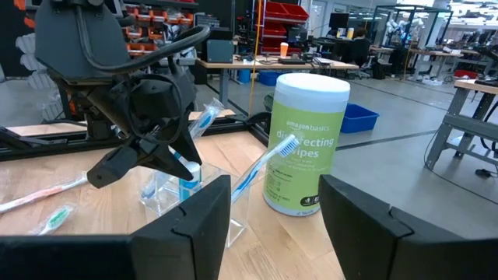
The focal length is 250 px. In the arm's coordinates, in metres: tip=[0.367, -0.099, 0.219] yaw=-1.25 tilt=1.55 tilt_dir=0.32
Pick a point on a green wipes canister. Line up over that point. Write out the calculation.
Green wipes canister: at (312, 96)
Spot straight below the gripper: below the picture
Error right in the picture ≈ 0.069 m
Error up in the picture ≈ 0.228 m
Picture right, in the arm's axes = (cos(yaw), sin(yaw)) = (cos(-1.25), sin(-1.25)) = (0.315, -0.949)
Picture up, in the arm's axes = (-sin(yaw), cos(yaw)) = (0.949, 0.315)
Move = error right · picture right + error up · picture up = 0.069 · (0.315, -0.949) + 0.228 · (0.949, 0.315) = (0.238, 0.006) m
New position = tip + move = (0.367, -0.099) + (0.238, 0.006) = (0.605, -0.093) m
Length of the move = √(0.238² + 0.006²) = 0.238 m
Lined up to begin with (within 0.02 m)? 0.238 ≥ 0.02, so no
